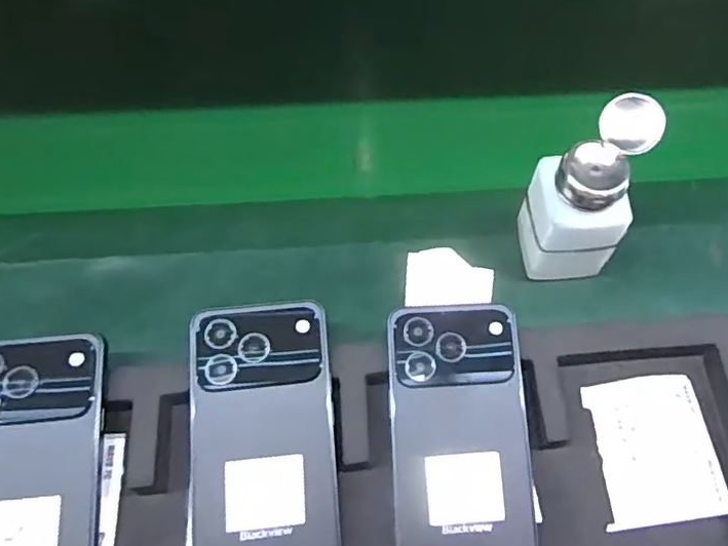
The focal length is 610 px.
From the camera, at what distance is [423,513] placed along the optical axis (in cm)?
32.0

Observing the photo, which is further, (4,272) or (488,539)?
(4,272)

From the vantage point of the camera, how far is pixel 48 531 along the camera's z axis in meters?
0.327

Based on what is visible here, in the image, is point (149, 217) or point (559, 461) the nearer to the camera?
point (559, 461)

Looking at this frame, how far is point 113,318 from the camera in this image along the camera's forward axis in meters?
0.413

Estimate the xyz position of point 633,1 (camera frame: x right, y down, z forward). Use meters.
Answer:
(0.286, -0.287, 0.618)

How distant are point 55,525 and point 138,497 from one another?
39mm

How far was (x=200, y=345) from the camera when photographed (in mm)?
352

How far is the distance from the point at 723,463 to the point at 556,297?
0.477 ft

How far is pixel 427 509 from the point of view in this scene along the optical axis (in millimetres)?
320

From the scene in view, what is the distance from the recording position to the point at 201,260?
435 mm

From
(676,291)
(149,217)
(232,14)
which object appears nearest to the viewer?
(676,291)

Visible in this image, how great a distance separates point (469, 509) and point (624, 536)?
92 mm

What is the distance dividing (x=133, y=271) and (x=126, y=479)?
0.481ft

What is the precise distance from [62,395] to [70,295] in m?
0.095

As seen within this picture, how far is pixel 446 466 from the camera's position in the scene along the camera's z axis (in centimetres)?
32.8

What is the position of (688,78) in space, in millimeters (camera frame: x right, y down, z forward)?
(360, -215, 636)

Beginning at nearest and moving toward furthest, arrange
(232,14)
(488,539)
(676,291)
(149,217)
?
1. (488,539)
2. (676,291)
3. (149,217)
4. (232,14)

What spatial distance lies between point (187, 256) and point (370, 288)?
0.429 ft

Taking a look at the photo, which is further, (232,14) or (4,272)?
(232,14)

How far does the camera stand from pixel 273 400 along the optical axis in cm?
34.1

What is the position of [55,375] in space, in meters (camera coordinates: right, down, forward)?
(-0.165, 0.056, 0.351)

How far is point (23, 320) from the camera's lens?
0.411 metres
